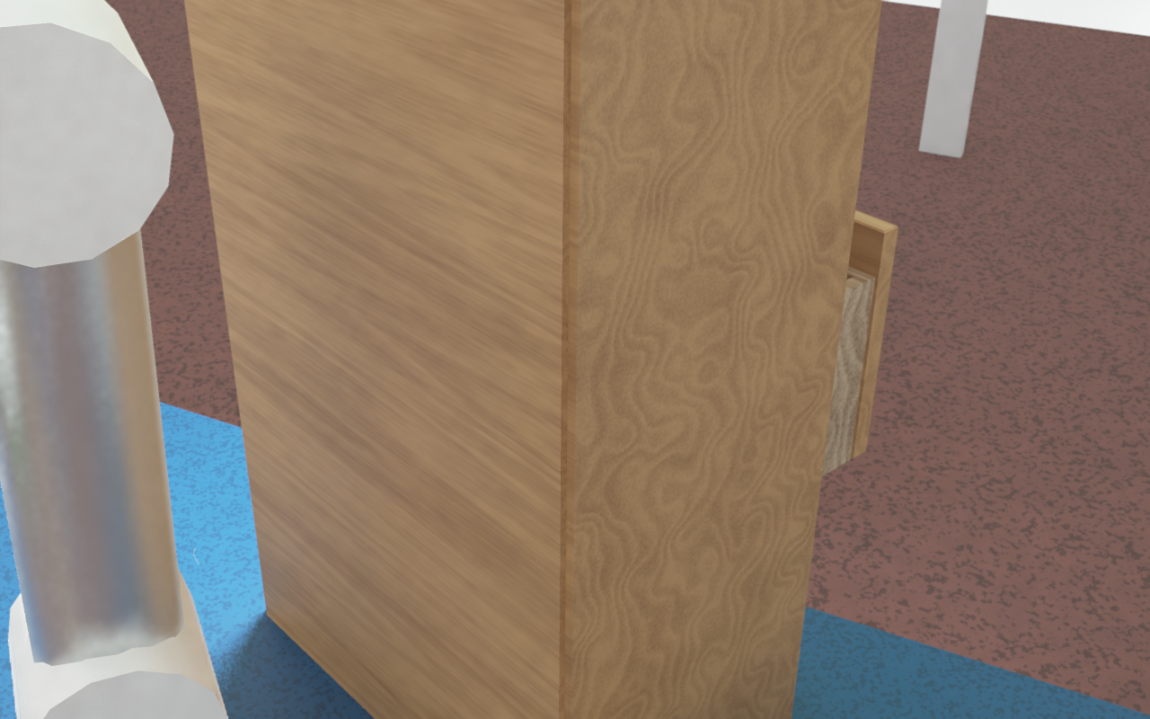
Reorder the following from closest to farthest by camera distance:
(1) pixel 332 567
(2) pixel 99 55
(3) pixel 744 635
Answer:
(2) pixel 99 55, (3) pixel 744 635, (1) pixel 332 567

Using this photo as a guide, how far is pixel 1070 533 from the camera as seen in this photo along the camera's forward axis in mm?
2169

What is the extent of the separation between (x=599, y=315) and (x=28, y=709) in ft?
1.094

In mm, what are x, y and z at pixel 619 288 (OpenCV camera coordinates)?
(18, -29, 546)

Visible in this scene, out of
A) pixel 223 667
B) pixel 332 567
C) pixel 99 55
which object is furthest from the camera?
pixel 223 667

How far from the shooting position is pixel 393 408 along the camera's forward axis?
66.9 cm

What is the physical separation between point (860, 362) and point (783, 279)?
0.438ft

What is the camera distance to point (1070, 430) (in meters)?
2.435

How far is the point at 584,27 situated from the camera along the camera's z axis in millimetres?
477

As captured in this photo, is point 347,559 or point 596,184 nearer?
point 596,184

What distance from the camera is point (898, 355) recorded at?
2.668 m

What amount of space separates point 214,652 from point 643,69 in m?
0.536

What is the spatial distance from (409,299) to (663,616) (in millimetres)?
202

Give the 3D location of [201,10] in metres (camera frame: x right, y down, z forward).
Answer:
(-0.191, -0.178, 0.683)

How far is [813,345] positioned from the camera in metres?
0.663

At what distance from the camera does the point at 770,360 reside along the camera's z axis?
642 mm

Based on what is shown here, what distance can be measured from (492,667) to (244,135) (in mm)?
302

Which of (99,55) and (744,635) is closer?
(99,55)

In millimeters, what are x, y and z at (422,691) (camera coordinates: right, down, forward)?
(-86, 187, 753)

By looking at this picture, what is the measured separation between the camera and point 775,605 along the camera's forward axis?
2.427 feet

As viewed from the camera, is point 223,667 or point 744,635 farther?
point 223,667

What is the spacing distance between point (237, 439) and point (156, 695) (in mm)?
468

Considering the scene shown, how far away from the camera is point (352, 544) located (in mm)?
759
